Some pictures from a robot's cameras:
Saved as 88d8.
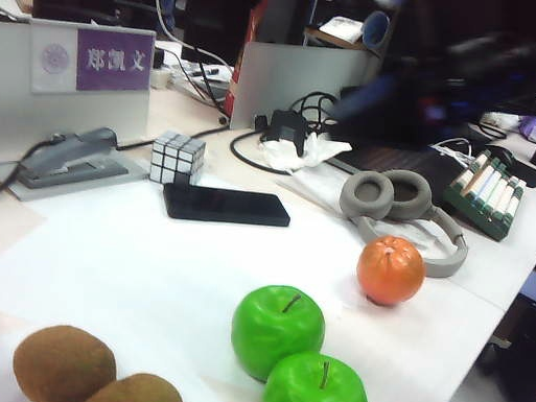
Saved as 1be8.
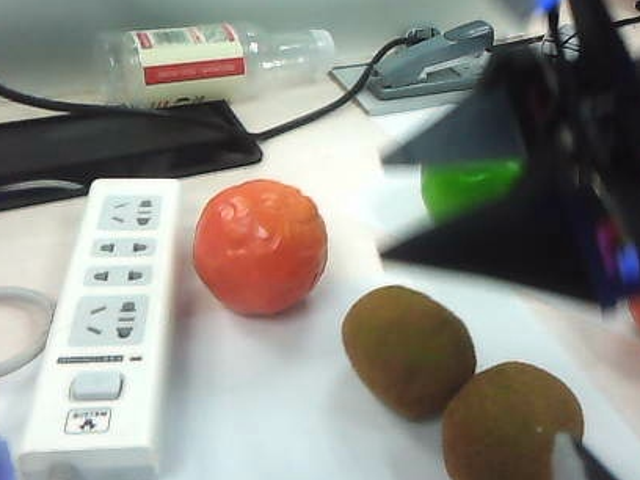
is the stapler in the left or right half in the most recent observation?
right

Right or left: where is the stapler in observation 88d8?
left

